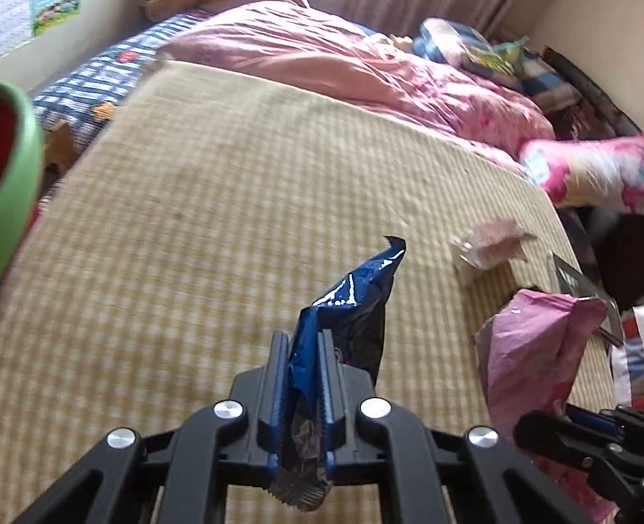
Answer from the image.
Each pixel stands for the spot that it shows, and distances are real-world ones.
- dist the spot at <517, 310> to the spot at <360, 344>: 8 centimeters
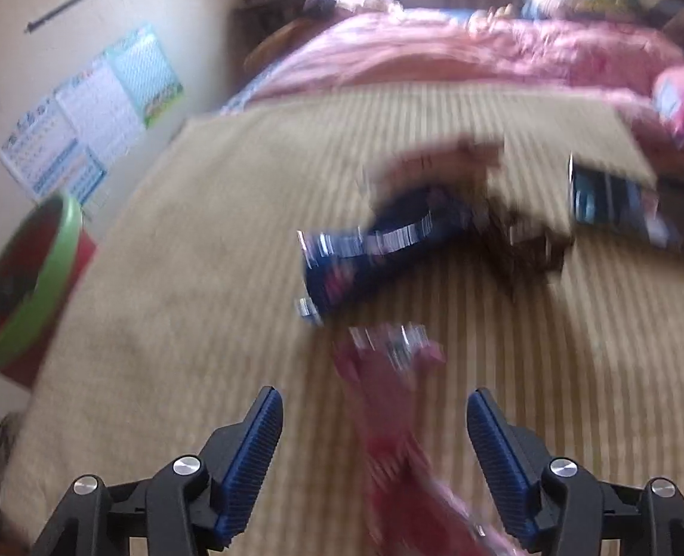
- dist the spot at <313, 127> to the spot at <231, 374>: 25 centimeters
